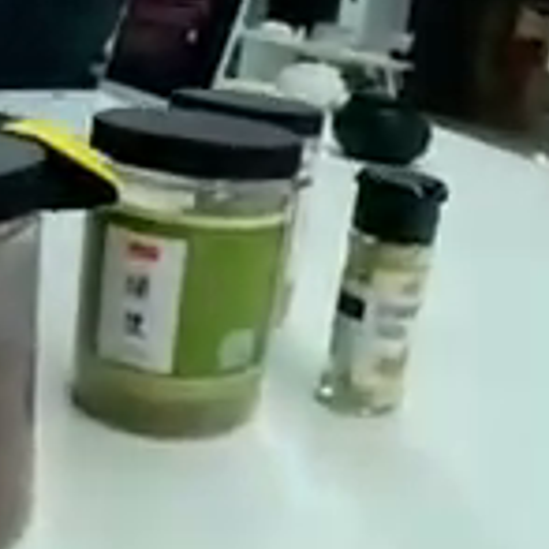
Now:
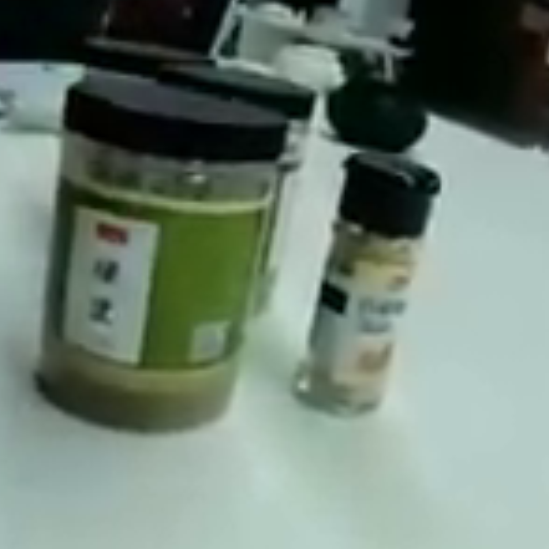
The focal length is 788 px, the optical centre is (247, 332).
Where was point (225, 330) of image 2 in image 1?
[252, 339]
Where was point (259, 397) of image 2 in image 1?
[283, 402]
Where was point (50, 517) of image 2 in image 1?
[90, 521]
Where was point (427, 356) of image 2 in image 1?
[441, 359]
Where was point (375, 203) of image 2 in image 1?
[387, 214]
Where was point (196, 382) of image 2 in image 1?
[224, 389]
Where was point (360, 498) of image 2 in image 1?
[383, 494]
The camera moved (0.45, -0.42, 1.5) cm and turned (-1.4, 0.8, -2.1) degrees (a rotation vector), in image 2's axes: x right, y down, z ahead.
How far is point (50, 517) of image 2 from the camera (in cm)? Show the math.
Same point in image 1: (90, 521)
Lens distortion: too large to triangulate
Depth by eye: about 24.6 cm
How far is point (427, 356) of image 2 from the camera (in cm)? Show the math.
Same point in image 1: (441, 359)
Lens distortion: small
Corrected for the turn = (441, 359) rotated by (1.4, -0.8, 2.1) degrees = (428, 347)
Shift in y = 347 - 356 = -9 px, too small to triangulate
Depth by eye: about 42.0 cm
